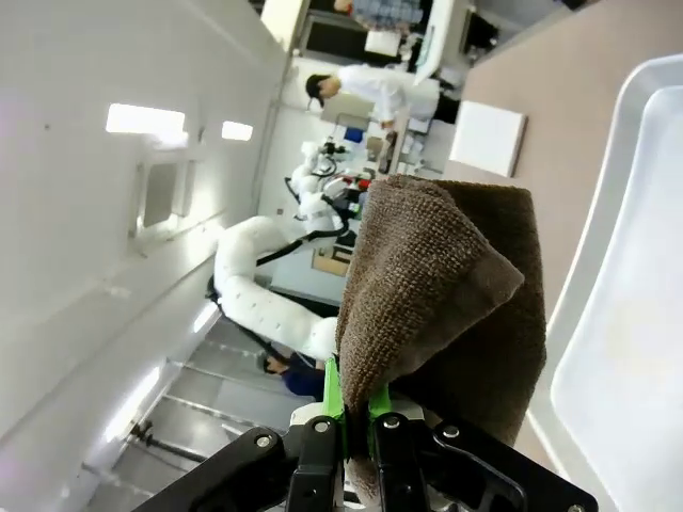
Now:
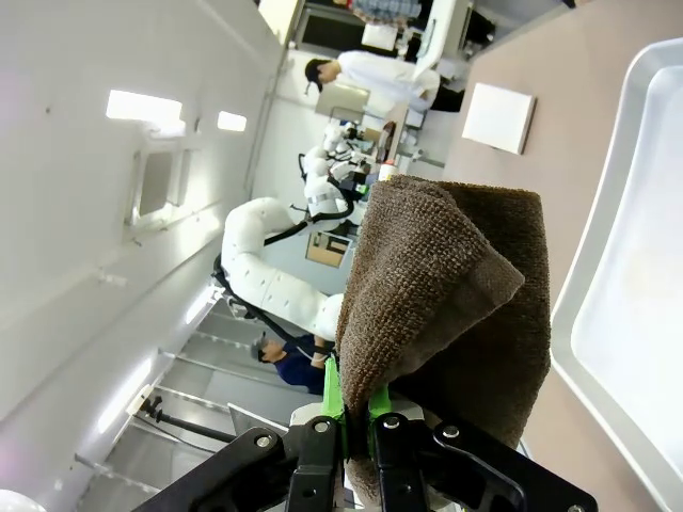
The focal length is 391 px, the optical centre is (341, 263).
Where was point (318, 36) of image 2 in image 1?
[322, 43]
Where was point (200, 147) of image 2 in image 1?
[204, 158]
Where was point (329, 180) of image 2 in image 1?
[323, 198]
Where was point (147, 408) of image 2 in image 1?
[138, 432]
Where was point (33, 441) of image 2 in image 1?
[39, 451]
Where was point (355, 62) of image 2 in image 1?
[355, 76]
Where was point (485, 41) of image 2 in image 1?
[488, 45]
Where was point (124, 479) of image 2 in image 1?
[131, 487]
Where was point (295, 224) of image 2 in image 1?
[289, 243]
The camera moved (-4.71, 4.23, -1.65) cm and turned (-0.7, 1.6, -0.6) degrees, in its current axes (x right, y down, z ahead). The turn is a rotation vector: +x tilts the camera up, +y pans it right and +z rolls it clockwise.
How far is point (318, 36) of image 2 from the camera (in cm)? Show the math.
Match in image 1: (322, 43)
Lens distortion: too large to triangulate
Estimated depth ~ 562.3 cm
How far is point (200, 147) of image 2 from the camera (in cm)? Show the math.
Match in image 1: (204, 158)
Lens distortion: too large to triangulate
Estimated depth ~ 367.5 cm
